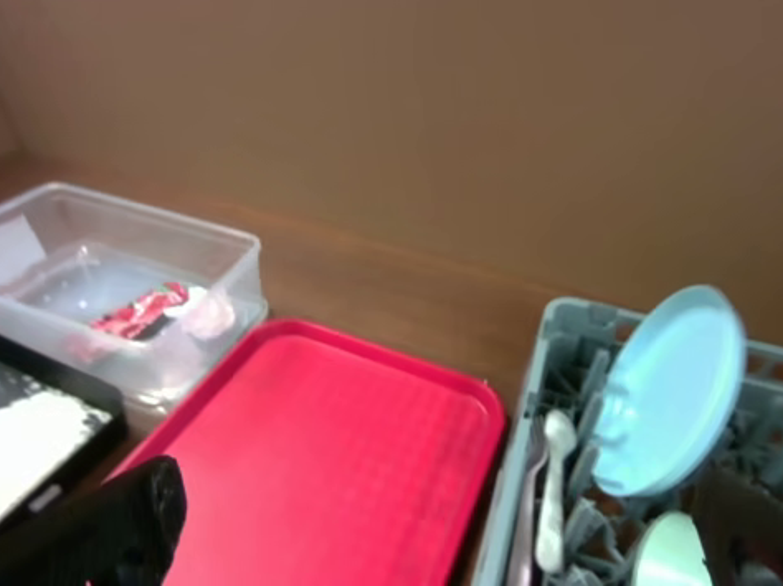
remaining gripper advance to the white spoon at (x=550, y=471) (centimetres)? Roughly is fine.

28 cm

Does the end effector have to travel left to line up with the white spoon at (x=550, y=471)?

Nope

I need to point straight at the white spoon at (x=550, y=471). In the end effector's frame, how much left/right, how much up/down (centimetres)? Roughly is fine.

9 cm to the right, then 26 cm down

